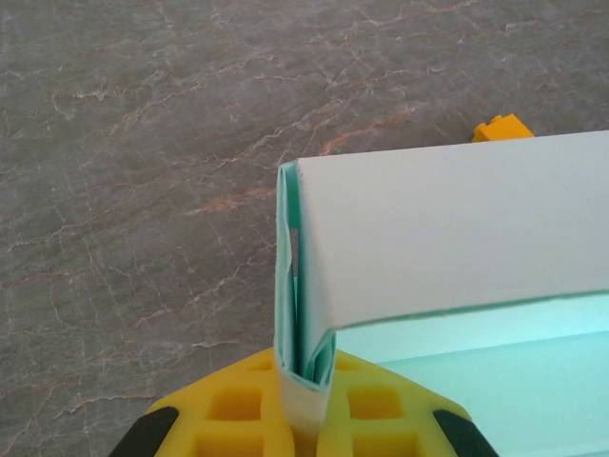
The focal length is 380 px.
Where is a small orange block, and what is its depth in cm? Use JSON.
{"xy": [508, 128], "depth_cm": 25.6}
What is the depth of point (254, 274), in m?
0.217
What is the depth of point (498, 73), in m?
0.299
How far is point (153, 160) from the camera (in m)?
0.243
